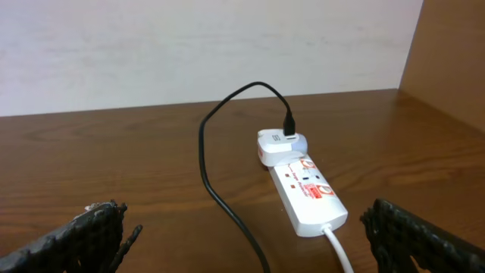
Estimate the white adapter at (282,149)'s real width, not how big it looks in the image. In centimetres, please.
roughly 6.9 cm
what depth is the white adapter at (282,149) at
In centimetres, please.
It's 34.3 cm away.
